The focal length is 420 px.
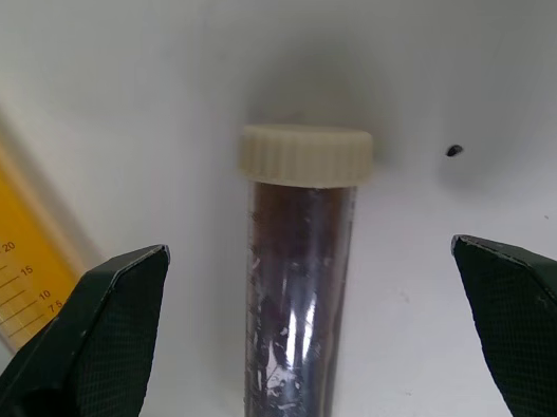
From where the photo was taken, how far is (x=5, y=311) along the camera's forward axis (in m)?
0.129

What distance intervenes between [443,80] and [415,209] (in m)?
0.033

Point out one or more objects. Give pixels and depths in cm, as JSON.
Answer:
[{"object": "brown tube", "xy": [297, 294], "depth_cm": 10.6}]

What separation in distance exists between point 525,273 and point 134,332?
7.1 cm

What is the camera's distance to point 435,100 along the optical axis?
10.6 centimetres

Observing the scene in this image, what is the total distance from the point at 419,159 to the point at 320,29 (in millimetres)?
42

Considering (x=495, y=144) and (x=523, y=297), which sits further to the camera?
(x=495, y=144)

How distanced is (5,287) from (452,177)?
0.448 ft

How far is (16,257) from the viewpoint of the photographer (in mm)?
128

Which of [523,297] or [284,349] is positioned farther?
[284,349]

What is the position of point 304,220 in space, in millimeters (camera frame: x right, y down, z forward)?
(6, 3, 99)

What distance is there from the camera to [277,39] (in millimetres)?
111

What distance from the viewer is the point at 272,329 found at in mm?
111

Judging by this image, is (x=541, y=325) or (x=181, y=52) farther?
(x=181, y=52)

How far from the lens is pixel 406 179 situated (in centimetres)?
11.0

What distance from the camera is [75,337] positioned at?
0.060 m

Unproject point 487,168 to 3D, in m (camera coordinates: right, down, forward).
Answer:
(0.053, -0.010, 0.107)

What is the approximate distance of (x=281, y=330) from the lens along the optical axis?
4.33 inches
